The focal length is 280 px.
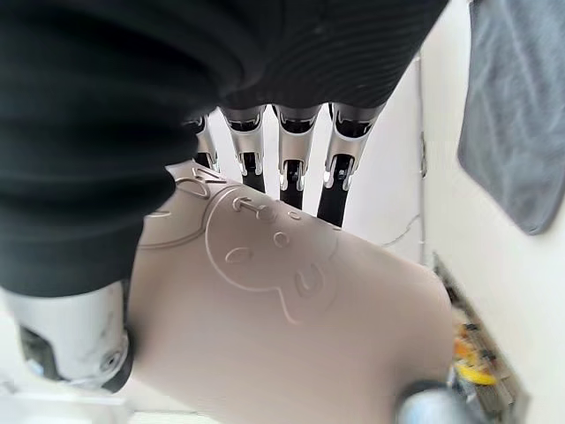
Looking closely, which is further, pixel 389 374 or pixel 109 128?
pixel 389 374

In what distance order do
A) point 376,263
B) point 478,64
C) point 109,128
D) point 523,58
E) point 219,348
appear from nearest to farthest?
point 109,128 → point 219,348 → point 376,263 → point 523,58 → point 478,64

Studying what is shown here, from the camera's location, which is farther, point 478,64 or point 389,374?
point 478,64

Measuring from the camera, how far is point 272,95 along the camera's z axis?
7.8 centimetres

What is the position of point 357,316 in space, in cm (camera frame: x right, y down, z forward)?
(2.6, 2.7, 8.5)

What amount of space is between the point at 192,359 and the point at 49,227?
0.053m

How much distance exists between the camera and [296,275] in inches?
3.42

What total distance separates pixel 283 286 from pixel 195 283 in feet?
0.086

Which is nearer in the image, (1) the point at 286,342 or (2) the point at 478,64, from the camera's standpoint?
(1) the point at 286,342

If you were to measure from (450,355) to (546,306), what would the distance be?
0.326m

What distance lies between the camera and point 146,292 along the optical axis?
0.260 ft

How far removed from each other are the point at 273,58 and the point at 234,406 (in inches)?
3.62

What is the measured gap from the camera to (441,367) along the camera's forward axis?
3.28 inches

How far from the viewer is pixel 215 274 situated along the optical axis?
82mm

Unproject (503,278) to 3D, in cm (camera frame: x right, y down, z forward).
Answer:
(31.4, 6.8, 38.3)

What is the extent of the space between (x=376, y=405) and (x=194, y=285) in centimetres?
6.0

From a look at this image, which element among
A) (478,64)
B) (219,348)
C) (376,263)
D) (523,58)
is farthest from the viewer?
(478,64)

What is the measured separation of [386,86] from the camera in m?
0.075

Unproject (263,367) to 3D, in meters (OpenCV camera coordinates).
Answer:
(-0.003, 0.039, 0.079)

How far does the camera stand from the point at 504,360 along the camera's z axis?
16.03 inches

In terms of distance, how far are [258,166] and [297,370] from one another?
11.0cm

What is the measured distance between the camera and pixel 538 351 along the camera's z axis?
12.62 inches

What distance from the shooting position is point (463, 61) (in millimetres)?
412
